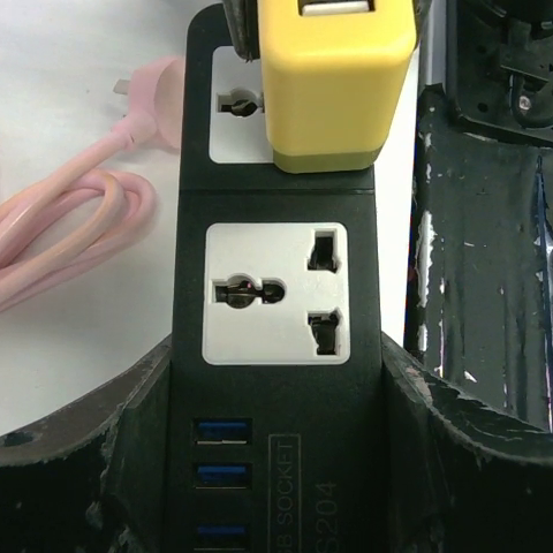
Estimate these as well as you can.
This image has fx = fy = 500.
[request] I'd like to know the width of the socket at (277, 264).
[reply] 3.4 cm
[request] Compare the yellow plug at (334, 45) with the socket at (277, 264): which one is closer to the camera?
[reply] The yellow plug
